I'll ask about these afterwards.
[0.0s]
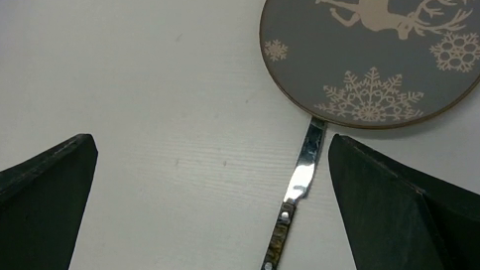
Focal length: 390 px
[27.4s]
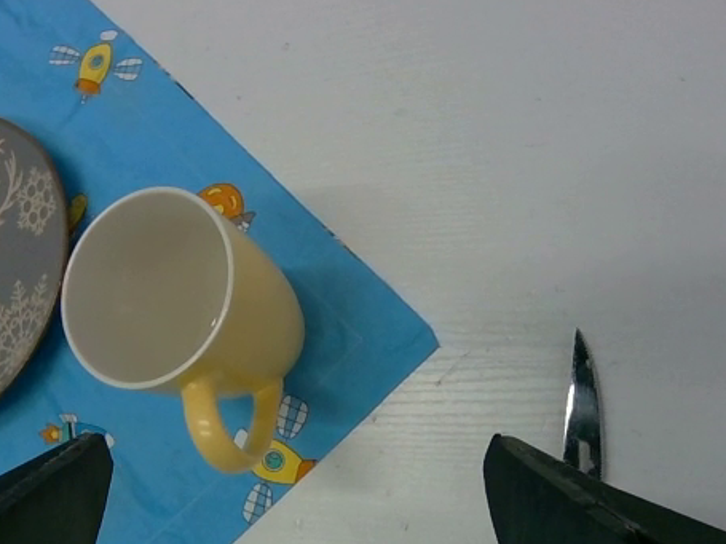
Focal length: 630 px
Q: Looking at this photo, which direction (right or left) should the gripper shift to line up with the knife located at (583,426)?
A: Right
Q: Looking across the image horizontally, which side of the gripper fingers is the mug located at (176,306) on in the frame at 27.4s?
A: Left
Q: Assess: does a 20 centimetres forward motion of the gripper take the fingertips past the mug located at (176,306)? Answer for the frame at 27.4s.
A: Yes
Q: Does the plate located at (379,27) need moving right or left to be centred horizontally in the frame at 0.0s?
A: Left
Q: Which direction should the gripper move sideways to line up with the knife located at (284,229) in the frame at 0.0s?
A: Right
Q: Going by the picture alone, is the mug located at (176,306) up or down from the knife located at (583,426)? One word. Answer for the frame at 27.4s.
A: Up
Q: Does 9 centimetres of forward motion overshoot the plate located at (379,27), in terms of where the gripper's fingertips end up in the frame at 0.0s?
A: No
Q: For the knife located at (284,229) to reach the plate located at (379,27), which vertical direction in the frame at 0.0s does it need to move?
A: Up
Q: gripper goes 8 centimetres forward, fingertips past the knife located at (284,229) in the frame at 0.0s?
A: Yes
